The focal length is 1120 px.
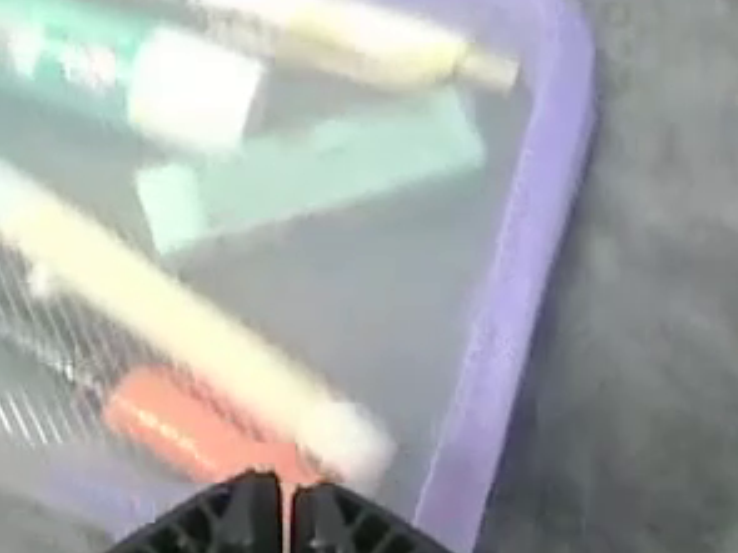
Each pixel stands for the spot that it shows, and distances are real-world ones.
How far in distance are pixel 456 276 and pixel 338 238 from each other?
23 millimetres

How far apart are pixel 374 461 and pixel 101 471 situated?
4.7 cm

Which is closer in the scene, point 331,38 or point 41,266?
point 41,266

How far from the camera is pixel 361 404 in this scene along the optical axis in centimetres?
20.0

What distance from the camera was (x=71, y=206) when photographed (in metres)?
0.21

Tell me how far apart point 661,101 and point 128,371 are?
0.388ft

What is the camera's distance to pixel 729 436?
0.20 m

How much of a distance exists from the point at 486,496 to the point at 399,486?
0.01 meters

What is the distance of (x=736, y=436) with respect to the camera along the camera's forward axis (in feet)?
0.67

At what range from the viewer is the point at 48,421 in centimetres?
19.5

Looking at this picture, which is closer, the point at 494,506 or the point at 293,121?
the point at 494,506

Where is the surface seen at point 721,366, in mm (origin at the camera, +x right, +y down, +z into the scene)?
(65, 17, 208)

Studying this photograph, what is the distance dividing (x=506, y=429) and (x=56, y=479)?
7.9 cm

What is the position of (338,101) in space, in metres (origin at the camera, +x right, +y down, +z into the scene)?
(-0.006, -0.034, 0.224)

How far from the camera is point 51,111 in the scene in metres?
0.22

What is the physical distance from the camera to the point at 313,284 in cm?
20.9

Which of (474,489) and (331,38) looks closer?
(474,489)

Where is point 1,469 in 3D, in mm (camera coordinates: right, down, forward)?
(-63, 33, 192)

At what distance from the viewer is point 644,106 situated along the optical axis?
228 millimetres

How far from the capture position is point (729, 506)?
0.650ft

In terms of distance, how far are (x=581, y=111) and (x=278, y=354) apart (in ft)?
0.26
